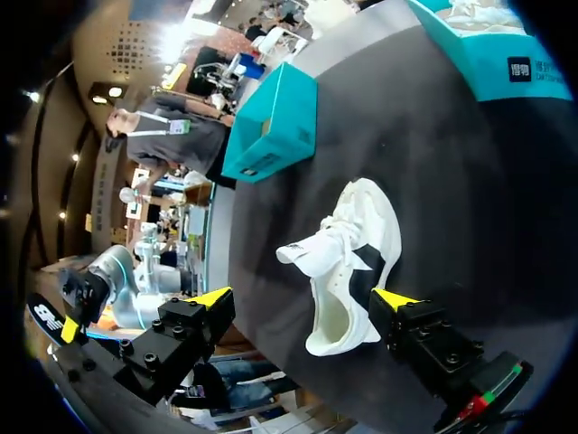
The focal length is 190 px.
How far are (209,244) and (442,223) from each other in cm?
134.2

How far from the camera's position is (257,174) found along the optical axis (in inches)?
25.40

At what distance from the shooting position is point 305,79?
475mm

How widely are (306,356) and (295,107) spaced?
2.123 ft

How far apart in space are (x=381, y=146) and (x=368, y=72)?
23.8cm

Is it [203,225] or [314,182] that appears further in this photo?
[203,225]

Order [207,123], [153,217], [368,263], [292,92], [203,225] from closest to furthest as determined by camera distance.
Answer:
[368,263] < [292,92] < [207,123] < [203,225] < [153,217]

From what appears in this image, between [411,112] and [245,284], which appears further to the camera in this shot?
[245,284]

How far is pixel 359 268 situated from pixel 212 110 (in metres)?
1.225

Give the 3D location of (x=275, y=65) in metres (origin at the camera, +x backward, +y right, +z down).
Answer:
(-2.843, -0.541, -3.160)

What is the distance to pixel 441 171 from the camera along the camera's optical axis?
0.761ft

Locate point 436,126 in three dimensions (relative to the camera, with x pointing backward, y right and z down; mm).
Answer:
(-234, 231, -165)

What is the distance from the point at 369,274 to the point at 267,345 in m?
0.492

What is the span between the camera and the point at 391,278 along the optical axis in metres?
0.281

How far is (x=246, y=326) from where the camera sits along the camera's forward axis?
2.192 feet

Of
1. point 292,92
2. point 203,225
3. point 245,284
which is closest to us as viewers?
point 292,92

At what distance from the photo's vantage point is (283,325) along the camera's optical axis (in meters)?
0.485

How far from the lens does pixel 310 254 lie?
217 mm

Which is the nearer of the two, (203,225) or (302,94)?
(302,94)

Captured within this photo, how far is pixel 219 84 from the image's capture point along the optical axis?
4.224 meters

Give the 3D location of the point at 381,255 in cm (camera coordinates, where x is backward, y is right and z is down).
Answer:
(-25.6, 11.6, 4.8)

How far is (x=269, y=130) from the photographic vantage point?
38.7 centimetres

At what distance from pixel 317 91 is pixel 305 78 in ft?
0.199
